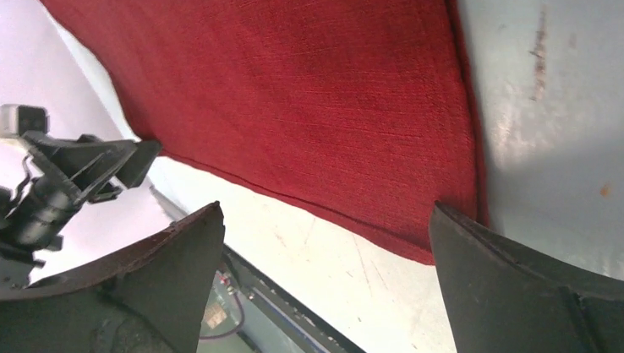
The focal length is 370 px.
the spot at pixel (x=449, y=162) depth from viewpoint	126 mm
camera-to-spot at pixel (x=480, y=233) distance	104 mm
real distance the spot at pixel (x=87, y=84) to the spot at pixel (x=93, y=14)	443 mm
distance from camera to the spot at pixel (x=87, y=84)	755 mm
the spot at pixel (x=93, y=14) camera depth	379 mm
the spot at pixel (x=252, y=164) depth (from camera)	274 mm
